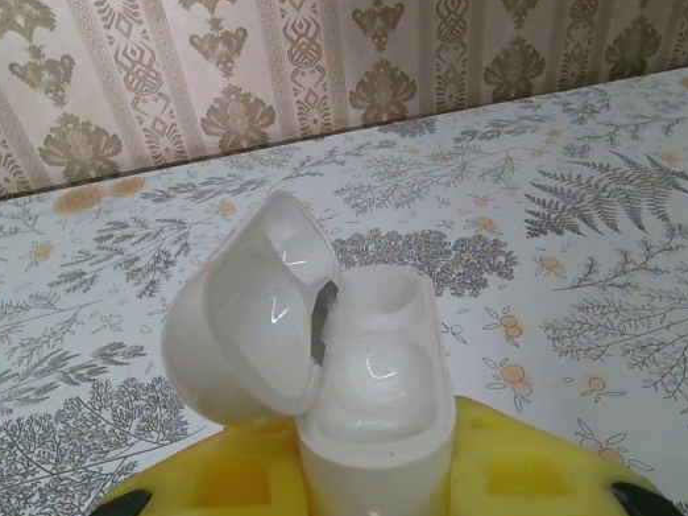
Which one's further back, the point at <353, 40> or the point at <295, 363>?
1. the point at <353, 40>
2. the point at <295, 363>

1

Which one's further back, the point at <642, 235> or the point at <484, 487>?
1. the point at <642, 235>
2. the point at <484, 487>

1

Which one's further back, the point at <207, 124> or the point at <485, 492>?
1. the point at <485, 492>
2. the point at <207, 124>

2

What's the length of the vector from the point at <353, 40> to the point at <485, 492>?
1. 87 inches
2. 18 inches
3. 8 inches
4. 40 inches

2

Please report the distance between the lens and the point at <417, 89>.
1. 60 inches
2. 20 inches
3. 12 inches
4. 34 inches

2

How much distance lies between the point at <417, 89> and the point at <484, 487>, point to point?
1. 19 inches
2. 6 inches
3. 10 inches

1

